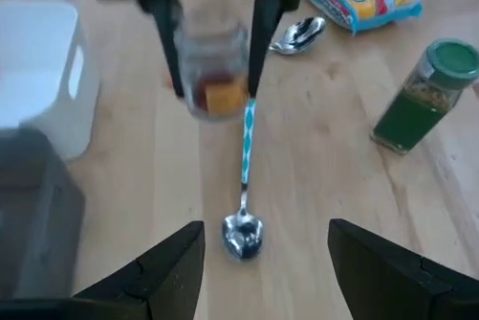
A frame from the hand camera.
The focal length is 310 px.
the jar near 450,66 width (real): 4.4 cm
